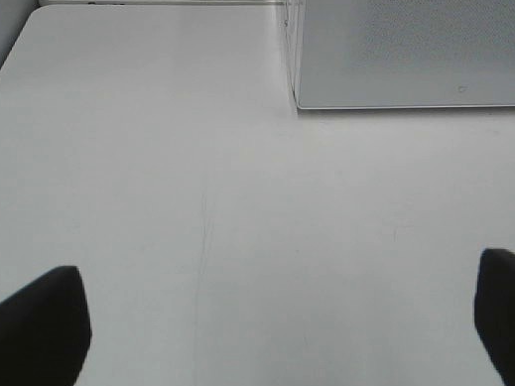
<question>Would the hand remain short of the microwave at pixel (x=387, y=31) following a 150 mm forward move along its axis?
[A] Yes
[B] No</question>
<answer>A</answer>
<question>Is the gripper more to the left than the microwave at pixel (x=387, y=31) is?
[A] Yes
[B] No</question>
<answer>A</answer>
